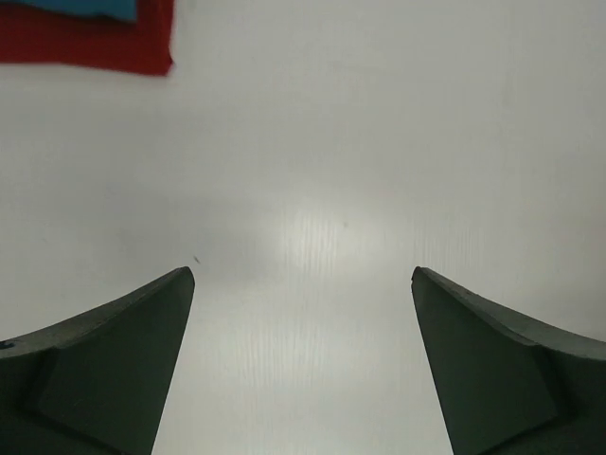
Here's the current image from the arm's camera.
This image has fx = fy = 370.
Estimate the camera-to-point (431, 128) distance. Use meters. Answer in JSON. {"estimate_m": 0.343}
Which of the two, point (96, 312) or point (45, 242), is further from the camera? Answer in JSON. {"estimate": "point (45, 242)"}
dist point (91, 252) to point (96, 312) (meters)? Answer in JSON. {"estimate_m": 0.219}
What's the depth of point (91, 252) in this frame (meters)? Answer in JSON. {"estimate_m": 0.289}
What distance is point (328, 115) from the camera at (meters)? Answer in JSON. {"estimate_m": 0.322}
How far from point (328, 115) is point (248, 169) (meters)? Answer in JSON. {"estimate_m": 0.084}
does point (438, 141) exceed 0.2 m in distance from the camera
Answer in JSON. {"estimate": true}
